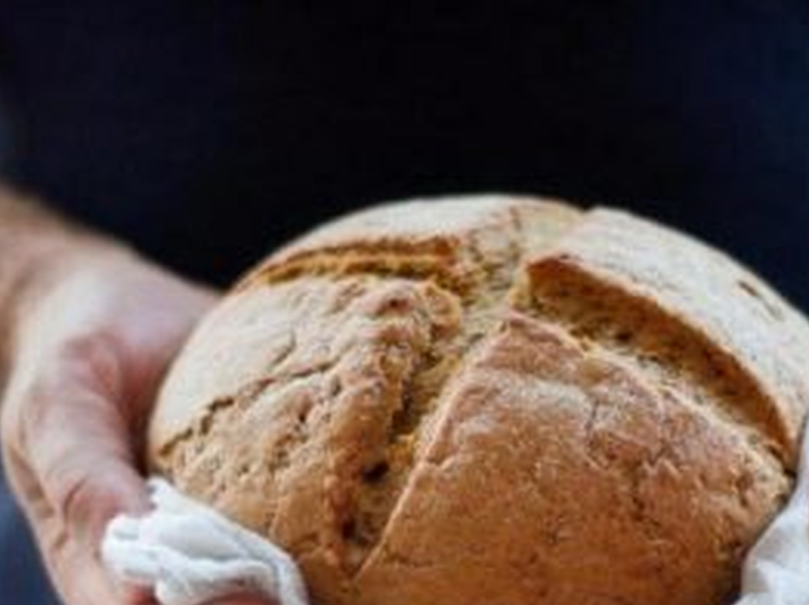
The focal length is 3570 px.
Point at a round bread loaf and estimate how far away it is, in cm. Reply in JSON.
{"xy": [495, 415], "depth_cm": 98.3}
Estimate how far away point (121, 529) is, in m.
1.012
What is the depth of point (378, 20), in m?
1.218
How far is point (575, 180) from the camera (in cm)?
122.8
